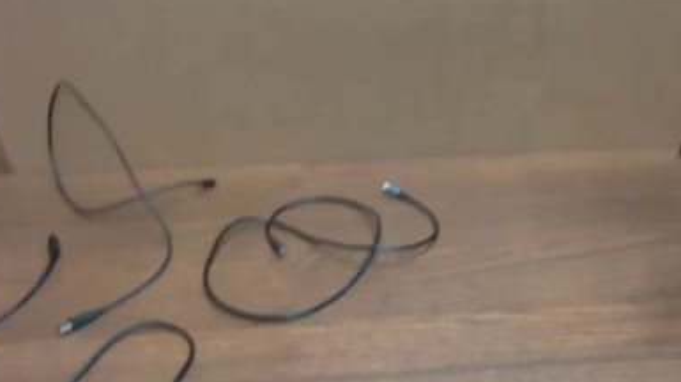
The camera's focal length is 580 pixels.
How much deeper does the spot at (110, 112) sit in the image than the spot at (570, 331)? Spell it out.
Thirty-one centimetres.
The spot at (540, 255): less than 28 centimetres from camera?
No.
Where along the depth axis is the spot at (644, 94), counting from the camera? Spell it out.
Eighty-nine centimetres.
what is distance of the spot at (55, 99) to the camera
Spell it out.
Eighty-nine centimetres.
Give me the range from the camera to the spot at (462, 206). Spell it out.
Eighty-one centimetres.
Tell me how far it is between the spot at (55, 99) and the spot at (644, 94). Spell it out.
Ninety centimetres.
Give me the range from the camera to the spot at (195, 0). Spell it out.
Eighty-two centimetres.
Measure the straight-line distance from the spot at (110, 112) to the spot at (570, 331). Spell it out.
Seventy-two centimetres.
